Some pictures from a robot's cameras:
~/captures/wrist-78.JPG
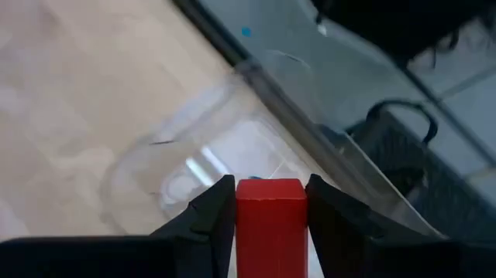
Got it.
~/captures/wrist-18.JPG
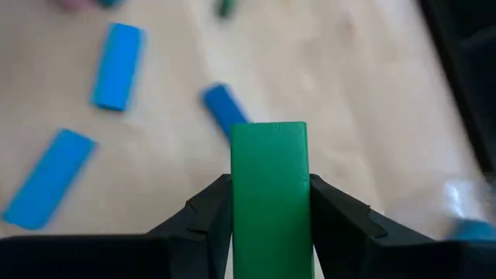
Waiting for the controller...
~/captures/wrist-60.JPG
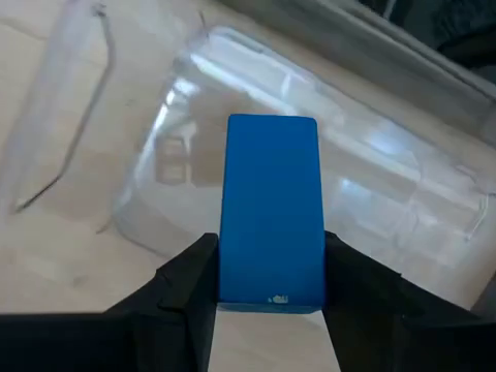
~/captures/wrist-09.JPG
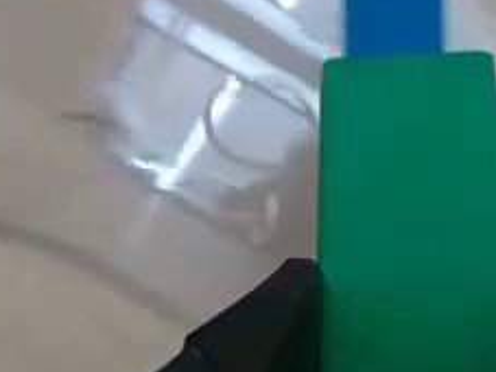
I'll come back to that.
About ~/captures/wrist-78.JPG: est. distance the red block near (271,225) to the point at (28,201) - 24.9 cm
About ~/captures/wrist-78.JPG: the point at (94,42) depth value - 27.0 cm
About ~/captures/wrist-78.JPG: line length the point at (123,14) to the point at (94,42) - 4.6 cm
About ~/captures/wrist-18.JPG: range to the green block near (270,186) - 9.0 cm
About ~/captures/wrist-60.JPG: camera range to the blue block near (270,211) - 9.5 cm
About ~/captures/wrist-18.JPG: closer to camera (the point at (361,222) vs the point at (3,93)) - the point at (361,222)
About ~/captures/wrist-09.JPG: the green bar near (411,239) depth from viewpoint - 10.2 cm
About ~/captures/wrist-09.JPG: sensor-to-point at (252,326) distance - 8.0 cm
